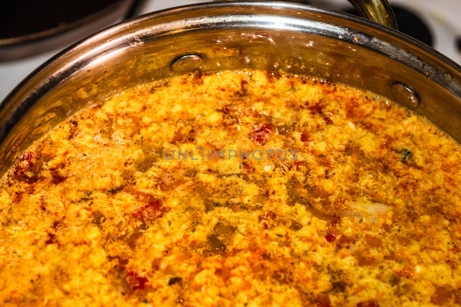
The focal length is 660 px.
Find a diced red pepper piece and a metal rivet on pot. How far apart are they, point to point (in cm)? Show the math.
Diced red pepper piece: at (149, 211), depth ~ 30.5 cm
Metal rivet on pot: at (186, 63), depth ~ 34.6 cm
Difference across the image ~ 7.5 cm
Depth difference = 34.6 - 30.5 = 4.1 cm
Total distance = sqrt(difference across the image**2 + depth difference**2) = sqrt(7.5**2 + 4.1**2) = 8.5 cm
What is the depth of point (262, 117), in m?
0.338
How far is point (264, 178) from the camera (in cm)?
31.8
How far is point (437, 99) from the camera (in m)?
0.319
